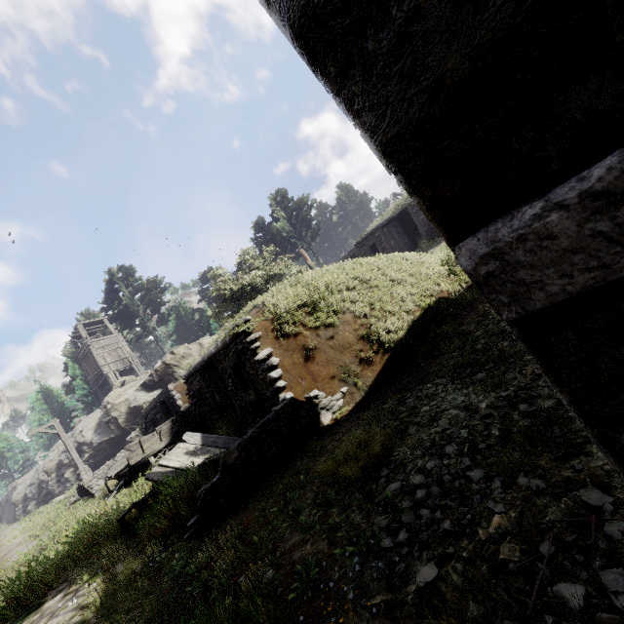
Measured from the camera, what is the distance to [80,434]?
1003 inches

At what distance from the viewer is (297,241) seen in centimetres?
3706

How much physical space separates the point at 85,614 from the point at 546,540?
6.09m

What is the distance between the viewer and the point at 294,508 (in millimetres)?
4336

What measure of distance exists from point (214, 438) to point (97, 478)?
1370 centimetres

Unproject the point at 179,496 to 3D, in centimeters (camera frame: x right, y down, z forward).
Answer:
(-260, 363, 613)

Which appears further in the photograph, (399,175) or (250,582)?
(250,582)

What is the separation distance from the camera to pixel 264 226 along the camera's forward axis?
38406mm

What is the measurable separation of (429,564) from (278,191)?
40.5 meters

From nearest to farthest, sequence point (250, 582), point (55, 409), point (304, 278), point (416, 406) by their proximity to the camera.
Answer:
1. point (250, 582)
2. point (416, 406)
3. point (304, 278)
4. point (55, 409)

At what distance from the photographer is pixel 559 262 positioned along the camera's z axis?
1.01 metres

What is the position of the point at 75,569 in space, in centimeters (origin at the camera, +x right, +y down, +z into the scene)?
(-487, 531, 642)

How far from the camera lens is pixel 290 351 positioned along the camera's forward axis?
7.50 m

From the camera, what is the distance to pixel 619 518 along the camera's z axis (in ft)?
6.85

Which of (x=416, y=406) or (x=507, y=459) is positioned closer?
(x=507, y=459)

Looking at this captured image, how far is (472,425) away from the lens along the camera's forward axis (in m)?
3.91

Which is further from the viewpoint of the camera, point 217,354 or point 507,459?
point 217,354

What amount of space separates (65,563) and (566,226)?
399 inches

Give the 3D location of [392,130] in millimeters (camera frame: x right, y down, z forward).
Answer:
(315, -712, 1222)

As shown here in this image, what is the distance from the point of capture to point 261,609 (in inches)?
105

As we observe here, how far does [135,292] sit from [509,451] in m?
43.7

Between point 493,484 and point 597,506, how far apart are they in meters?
0.77

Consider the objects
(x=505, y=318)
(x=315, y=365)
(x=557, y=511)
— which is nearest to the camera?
(x=505, y=318)
